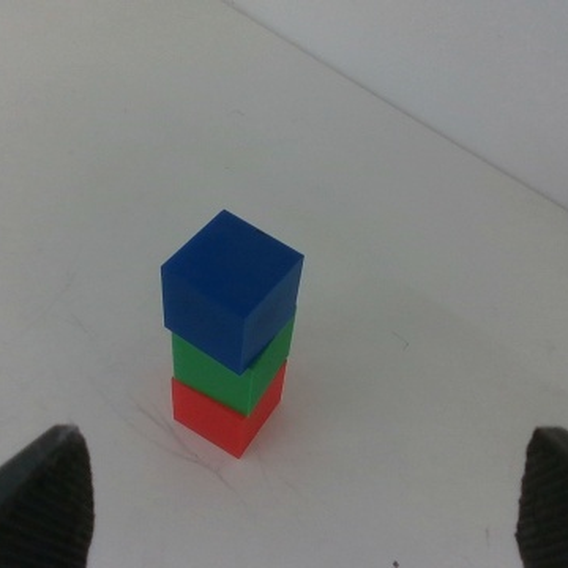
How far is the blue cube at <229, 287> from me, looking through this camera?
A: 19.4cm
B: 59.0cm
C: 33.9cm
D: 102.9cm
C
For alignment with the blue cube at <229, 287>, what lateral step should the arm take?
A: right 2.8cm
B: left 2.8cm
B
